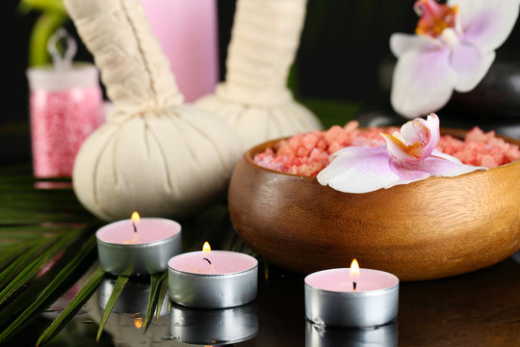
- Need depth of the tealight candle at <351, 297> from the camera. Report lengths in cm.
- Estimated at 45.9 centimeters.
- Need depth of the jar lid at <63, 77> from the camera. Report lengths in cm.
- Estimated at 73.3 centimeters.
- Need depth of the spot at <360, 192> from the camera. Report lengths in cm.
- Estimated at 48.0 centimeters.
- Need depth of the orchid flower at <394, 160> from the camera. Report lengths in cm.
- Estimated at 49.5 centimeters.
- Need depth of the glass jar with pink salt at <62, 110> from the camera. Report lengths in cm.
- Estimated at 73.1 centimeters.
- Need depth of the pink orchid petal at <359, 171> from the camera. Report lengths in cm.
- Estimated at 48.7 centimeters.
